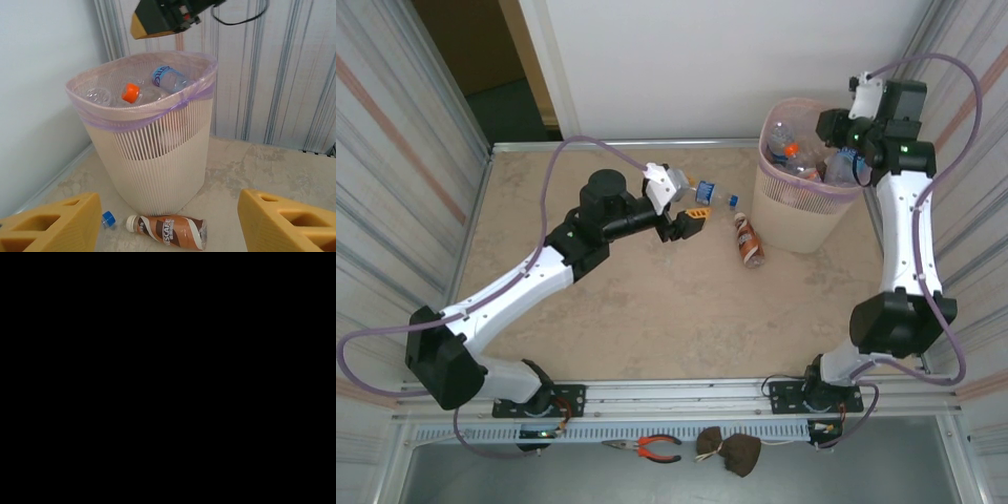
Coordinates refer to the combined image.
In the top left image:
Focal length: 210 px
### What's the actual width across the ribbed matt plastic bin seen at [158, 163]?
approx. 25.2 centimetres

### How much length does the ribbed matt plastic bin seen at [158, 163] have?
approx. 36.9 centimetres

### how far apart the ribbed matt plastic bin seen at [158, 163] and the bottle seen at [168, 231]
approx. 13.6 centimetres

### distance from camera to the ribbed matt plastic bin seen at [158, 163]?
approx. 35.5 centimetres

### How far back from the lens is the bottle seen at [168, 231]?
approx. 38.1 centimetres

